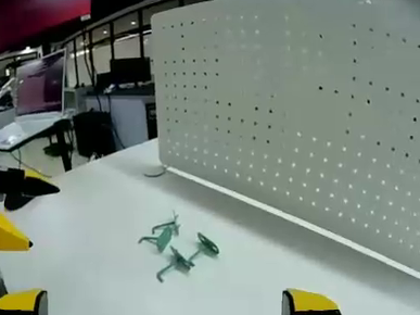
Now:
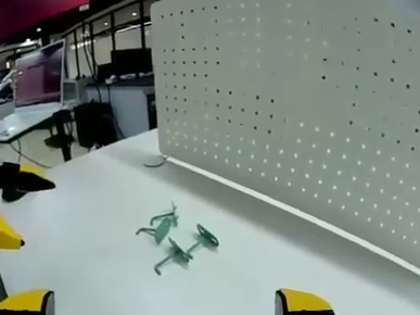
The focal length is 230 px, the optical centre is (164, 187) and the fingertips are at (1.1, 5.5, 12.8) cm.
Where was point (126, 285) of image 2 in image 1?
[129, 291]
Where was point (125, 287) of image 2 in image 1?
[128, 293]
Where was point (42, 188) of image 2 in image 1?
[47, 193]
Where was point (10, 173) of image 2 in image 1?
[16, 178]
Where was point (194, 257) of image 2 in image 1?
[195, 265]
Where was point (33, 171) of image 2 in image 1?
[37, 176]
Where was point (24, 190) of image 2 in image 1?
[29, 195]
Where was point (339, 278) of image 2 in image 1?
[337, 283]
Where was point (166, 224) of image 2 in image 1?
[168, 233]
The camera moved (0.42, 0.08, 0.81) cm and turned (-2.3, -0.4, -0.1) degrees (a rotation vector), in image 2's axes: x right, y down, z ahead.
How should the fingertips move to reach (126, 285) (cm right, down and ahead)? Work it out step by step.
Same point in image 1: (129, 291)
Lens distortion: too large to triangulate
Depth by eye ≈ 25.7 cm
Right of the camera ≈ -4.6 cm
Down from the camera ≈ 11.8 cm
From the fingertips = (right, down, depth) − fingertips = (-4.6, 11.8, 25.7) − (1.1, 5.5, 12.8) = (-5.7, 6.3, 12.9) cm
Would closing now pinch that exact spot? no
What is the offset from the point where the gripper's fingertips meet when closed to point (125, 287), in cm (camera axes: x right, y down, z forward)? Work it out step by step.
Same point in image 1: (128, 293)
Lens distortion: too large to triangulate
Depth by eye ≈ 25.5 cm
Right of the camera ≈ -4.7 cm
Down from the camera ≈ 12.0 cm
From the fingertips = (right, down, depth) − fingertips = (-4.7, 12.0, 25.5) − (1.1, 5.5, 12.8) = (-5.8, 6.5, 12.7) cm
Would closing now pinch that exact spot? no
